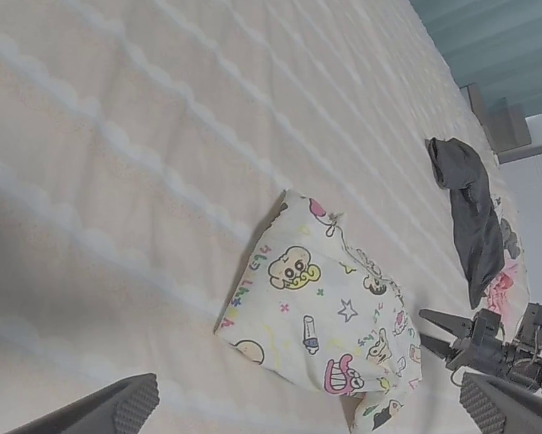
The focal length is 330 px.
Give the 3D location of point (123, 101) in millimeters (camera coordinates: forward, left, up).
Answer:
(248, 122, 93)

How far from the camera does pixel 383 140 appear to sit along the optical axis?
0.575 meters

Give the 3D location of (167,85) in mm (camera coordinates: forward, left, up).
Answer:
(280, 96, 119)

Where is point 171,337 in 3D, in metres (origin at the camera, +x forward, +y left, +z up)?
(0.238, 0.078, -0.092)

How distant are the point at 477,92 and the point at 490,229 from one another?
1382 millimetres

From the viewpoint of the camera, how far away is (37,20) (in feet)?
0.667

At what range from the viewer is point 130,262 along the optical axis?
0.229 m

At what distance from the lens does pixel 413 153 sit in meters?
0.679

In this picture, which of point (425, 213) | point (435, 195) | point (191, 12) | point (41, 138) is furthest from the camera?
point (435, 195)

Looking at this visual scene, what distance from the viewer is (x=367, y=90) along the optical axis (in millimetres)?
577

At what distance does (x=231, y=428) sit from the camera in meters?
0.254

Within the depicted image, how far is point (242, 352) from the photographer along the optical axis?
26.1cm

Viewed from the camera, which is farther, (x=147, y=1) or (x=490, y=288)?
(x=490, y=288)

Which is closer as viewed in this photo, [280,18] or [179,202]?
[179,202]

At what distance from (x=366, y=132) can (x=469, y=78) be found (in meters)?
1.637

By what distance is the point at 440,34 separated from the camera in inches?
56.27

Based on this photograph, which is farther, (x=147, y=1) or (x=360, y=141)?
(x=360, y=141)

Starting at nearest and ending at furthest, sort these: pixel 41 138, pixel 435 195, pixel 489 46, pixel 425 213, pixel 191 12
pixel 41 138, pixel 191 12, pixel 425 213, pixel 435 195, pixel 489 46

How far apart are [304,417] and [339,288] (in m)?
0.148

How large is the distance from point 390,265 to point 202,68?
39.9 centimetres

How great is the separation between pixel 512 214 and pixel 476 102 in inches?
33.33

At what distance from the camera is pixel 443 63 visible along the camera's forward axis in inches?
47.15

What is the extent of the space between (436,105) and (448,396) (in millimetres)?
842
